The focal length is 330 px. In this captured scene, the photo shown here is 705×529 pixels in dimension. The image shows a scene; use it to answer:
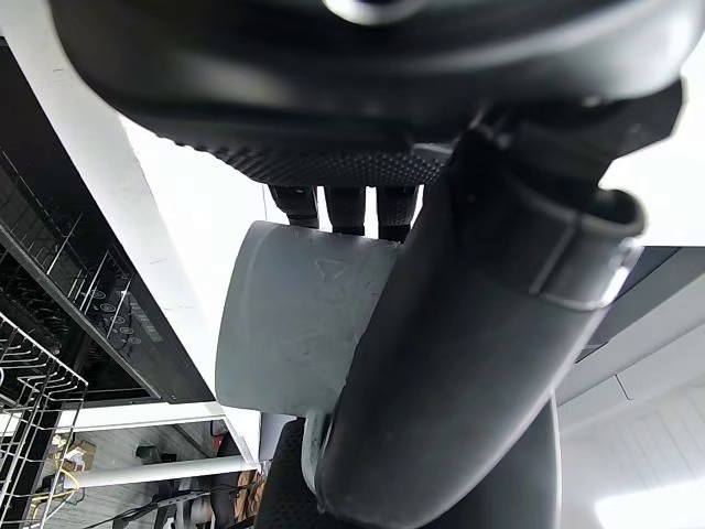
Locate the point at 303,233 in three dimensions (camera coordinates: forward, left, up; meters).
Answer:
(0.098, 0.019, 0.014)

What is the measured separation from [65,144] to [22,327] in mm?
359

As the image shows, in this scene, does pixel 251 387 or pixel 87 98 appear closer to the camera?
pixel 251 387

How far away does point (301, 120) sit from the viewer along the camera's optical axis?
0.048m

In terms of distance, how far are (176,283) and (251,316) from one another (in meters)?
0.266

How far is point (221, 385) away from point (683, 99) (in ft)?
0.368

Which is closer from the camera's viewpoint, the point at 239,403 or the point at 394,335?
the point at 394,335

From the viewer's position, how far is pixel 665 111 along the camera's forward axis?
0.151 ft

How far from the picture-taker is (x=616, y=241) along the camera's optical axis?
0.044 meters

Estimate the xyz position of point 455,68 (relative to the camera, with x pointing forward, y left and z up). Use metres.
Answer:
(0.040, -0.011, 0.026)

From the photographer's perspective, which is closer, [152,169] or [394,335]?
[394,335]

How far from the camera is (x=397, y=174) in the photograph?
8.1cm

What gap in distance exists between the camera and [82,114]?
0.190 meters

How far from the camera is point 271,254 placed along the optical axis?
0.305ft

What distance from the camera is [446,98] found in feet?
0.145

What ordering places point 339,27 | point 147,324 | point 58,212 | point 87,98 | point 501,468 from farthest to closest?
1. point 147,324
2. point 58,212
3. point 87,98
4. point 501,468
5. point 339,27

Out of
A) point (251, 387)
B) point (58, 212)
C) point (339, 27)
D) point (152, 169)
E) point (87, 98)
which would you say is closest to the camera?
point (339, 27)

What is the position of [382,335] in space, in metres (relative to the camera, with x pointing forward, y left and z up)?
(0.057, -0.003, -0.010)

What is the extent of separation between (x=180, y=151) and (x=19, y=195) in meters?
0.140

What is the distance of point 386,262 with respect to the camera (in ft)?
0.295

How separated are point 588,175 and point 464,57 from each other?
2.4cm

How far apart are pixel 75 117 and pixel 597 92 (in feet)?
0.849

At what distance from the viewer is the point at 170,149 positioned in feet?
0.842
